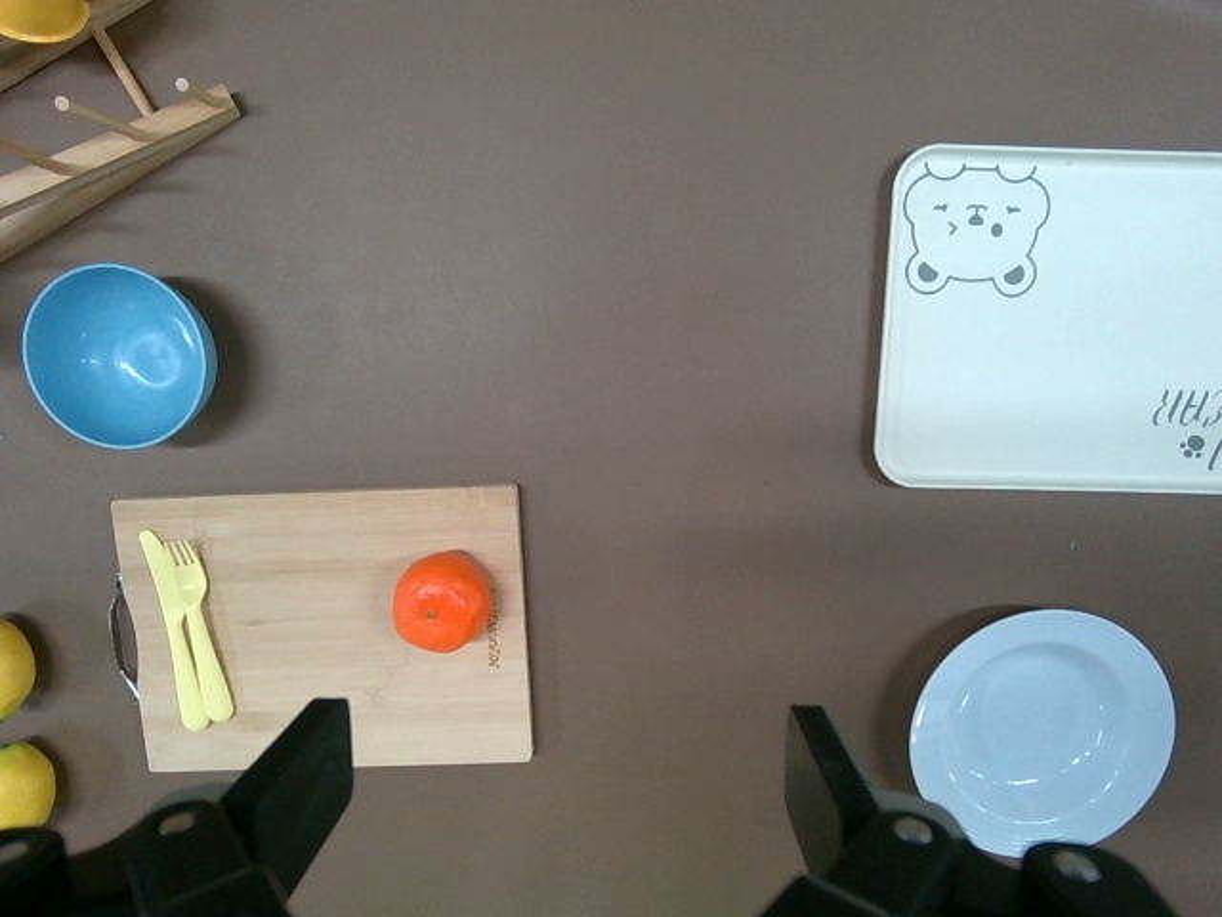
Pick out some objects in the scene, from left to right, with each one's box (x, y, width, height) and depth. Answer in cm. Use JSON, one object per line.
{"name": "yellow lemon", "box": [0, 619, 36, 101], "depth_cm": 59.0}
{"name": "wooden mug rack", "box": [0, 0, 241, 262], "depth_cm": 53.3}
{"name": "blue bowl", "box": [23, 264, 195, 185], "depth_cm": 57.4}
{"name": "wooden cutting board", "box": [111, 485, 422, 287], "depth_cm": 60.7}
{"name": "yellow knife", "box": [139, 531, 71, 201], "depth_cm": 61.2}
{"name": "yellow fork", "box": [166, 539, 69, 183], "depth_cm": 59.9}
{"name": "white rectangular tray", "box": [874, 145, 348, 348], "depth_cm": 58.7}
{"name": "white plate", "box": [909, 609, 265, 247], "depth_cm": 63.1}

